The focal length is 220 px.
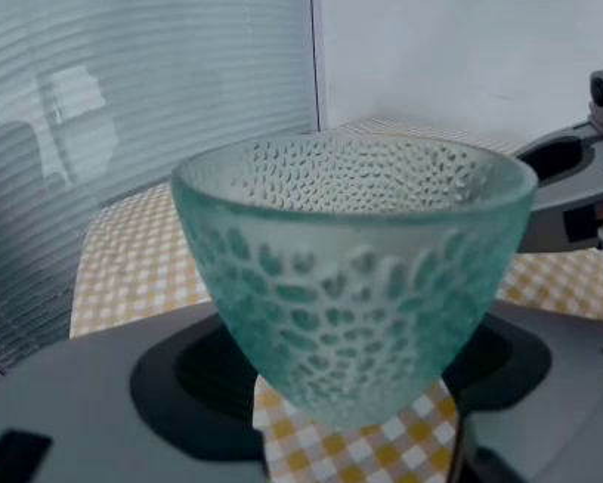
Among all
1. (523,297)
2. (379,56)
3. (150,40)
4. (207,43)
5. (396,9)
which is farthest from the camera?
(379,56)

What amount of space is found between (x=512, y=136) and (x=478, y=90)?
14.1 cm

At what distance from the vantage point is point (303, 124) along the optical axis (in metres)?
0.524

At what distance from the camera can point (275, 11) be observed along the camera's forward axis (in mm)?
320

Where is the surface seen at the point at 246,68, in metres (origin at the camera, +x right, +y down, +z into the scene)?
(-0.130, -0.348, 0.373)

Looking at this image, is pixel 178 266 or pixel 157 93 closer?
pixel 178 266

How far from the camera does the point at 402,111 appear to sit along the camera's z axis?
54.2 cm

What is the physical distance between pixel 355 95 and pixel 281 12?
0.990 ft

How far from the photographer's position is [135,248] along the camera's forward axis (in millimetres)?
253

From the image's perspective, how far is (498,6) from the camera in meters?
0.178

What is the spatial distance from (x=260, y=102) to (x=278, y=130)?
0.271 feet

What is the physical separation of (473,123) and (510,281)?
484mm

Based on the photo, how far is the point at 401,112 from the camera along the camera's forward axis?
1.803ft

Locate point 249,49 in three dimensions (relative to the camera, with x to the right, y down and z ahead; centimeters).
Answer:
(-12.5, -38.3, 35.1)

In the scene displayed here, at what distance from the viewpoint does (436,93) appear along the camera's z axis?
0.431 meters

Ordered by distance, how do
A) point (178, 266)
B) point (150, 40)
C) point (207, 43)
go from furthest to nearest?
point (207, 43)
point (150, 40)
point (178, 266)

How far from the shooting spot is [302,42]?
1.281ft

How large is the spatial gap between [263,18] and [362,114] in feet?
1.282

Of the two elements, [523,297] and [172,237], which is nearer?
[523,297]

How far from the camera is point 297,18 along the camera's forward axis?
34.9 cm

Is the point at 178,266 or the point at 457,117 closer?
the point at 178,266

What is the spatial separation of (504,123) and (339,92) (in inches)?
17.15

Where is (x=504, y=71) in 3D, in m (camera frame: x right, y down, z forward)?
(0.441, -0.351, 0.268)
